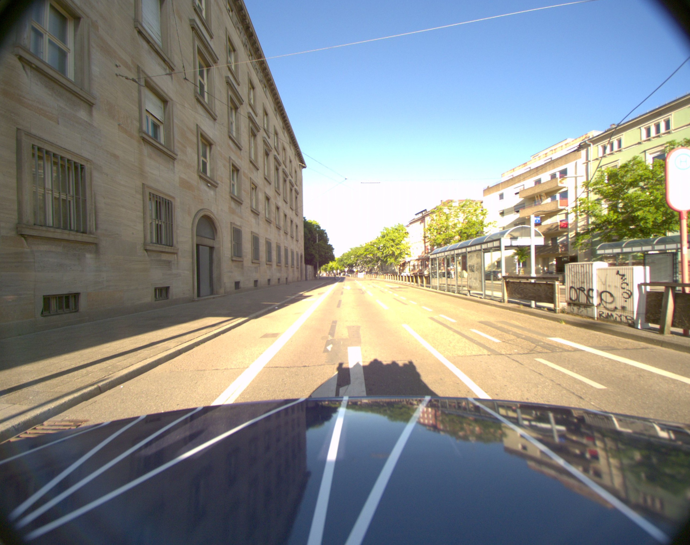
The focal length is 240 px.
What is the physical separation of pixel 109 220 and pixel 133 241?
0.98 m

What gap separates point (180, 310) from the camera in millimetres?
10029

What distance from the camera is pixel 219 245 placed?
1411cm

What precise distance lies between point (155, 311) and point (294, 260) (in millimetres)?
24325

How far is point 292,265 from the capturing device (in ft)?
106

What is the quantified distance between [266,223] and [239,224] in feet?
18.4

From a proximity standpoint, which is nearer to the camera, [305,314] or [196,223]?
[305,314]

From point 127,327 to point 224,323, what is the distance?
2516mm

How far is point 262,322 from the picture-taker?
28.4 ft

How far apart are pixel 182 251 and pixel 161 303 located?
2488mm

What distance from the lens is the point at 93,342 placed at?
18.6 ft

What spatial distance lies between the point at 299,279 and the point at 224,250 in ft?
73.2

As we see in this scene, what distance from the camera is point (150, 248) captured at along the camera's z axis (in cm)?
903

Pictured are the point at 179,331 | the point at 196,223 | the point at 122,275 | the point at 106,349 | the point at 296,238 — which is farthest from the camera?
the point at 296,238

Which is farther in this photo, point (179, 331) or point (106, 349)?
point (179, 331)

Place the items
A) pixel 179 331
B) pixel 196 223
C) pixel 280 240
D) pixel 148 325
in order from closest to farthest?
pixel 179 331 → pixel 148 325 → pixel 196 223 → pixel 280 240

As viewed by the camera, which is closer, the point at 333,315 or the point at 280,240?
the point at 333,315

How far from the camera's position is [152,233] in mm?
9183

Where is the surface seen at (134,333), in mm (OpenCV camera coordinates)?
(-5645, 1550, 6442)

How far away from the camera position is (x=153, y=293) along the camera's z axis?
948cm

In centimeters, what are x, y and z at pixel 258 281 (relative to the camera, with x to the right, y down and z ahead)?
(-729, 55, 2010)

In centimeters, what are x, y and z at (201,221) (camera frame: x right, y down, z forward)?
(-769, -287, 1287)

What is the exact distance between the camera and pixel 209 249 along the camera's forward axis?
1367 cm
